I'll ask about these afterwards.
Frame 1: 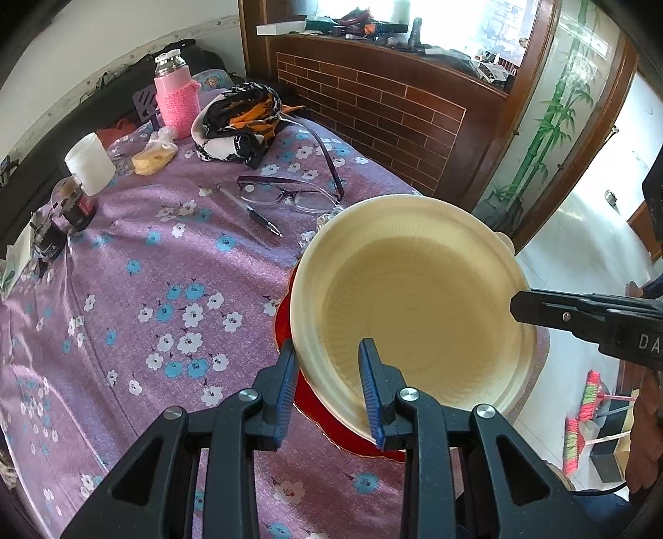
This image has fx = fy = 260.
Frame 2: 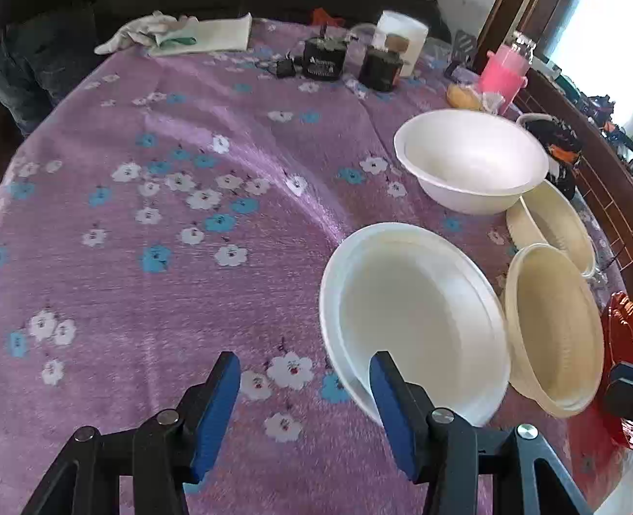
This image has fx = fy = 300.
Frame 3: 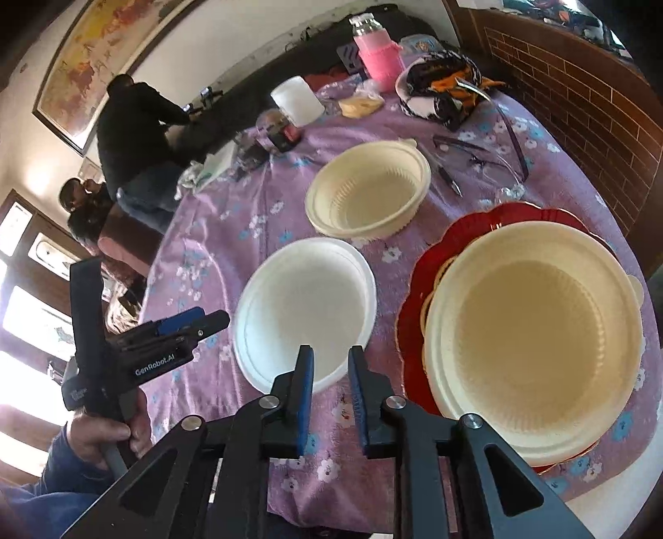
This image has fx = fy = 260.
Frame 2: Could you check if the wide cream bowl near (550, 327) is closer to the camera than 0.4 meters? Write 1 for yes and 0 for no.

1

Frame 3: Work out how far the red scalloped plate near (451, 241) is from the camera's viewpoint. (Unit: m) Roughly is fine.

0.19 meters

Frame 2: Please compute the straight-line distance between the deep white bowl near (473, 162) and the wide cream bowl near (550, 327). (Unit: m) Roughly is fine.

0.19 meters

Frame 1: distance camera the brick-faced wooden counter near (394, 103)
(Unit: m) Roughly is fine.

0.71 meters

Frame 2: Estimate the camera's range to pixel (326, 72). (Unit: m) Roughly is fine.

0.36 meters

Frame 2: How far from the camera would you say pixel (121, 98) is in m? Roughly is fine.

0.28 meters

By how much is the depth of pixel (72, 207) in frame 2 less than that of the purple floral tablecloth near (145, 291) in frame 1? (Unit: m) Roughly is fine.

0.05 meters

